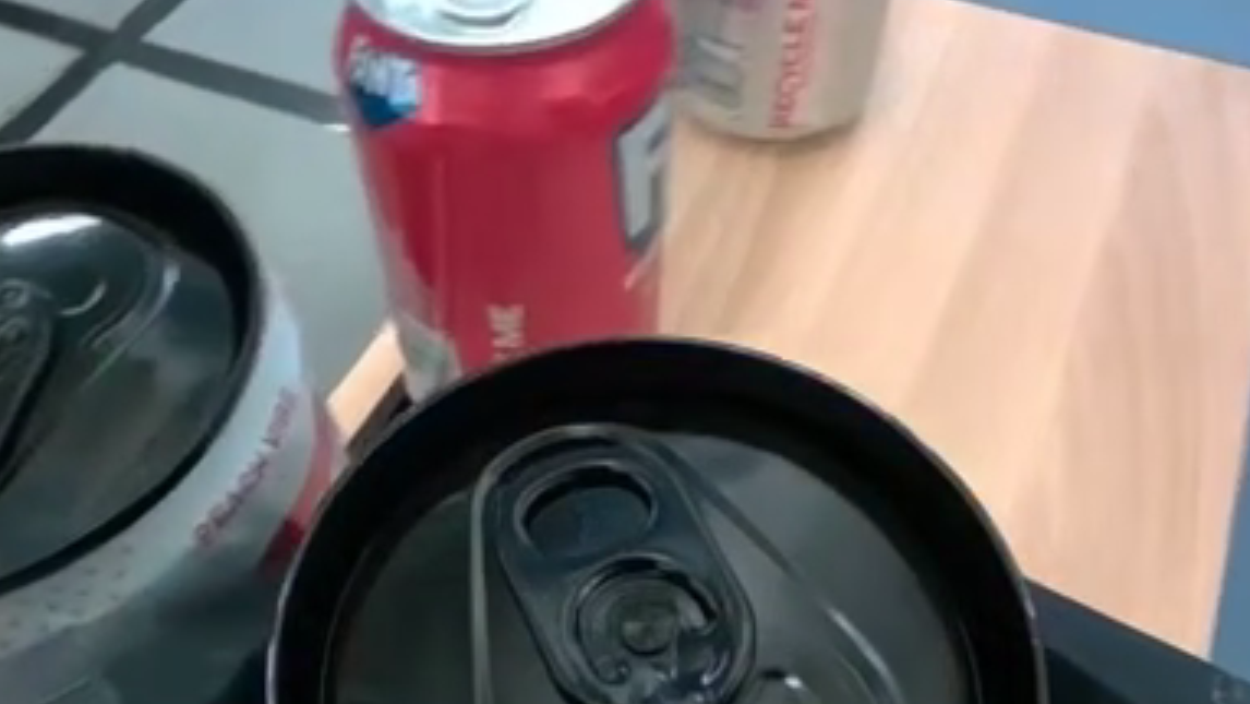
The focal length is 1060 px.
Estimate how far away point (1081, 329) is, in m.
0.299
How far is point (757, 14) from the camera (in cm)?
30.5
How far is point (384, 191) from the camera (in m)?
0.213
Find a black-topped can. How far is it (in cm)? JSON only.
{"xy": [656, 676], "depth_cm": 8.1}
